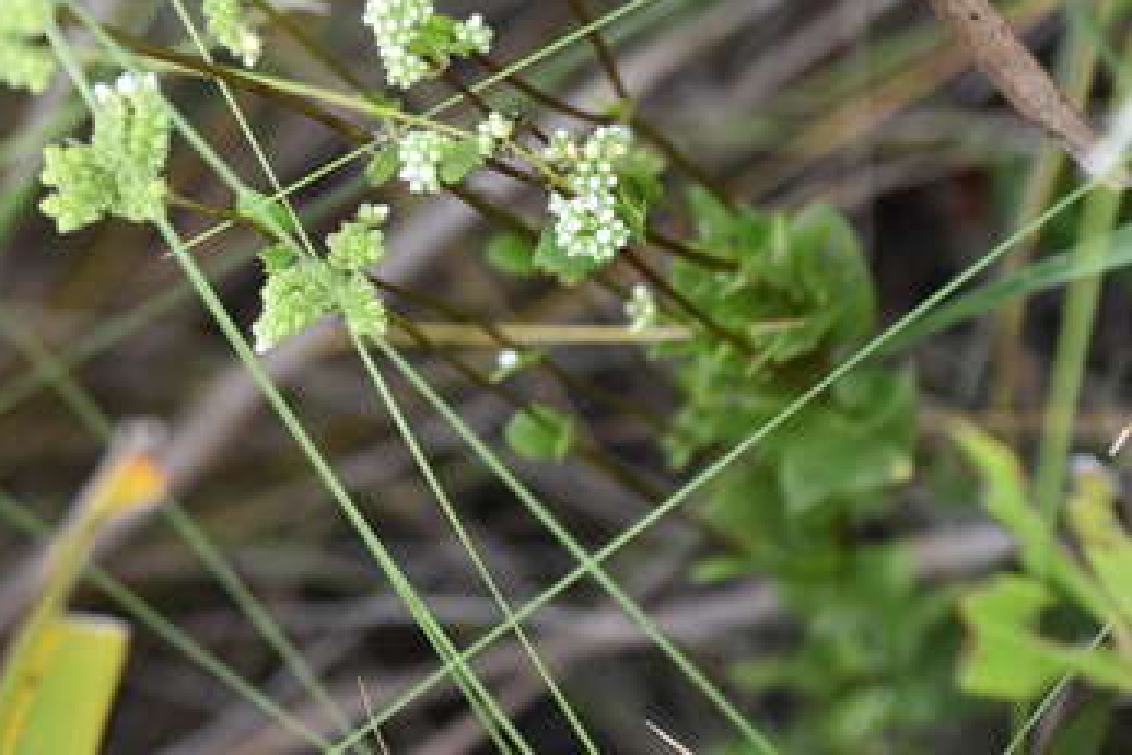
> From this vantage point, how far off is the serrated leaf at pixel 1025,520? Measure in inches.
The depth is 12.9 inches.
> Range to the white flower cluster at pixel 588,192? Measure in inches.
14.0 inches.
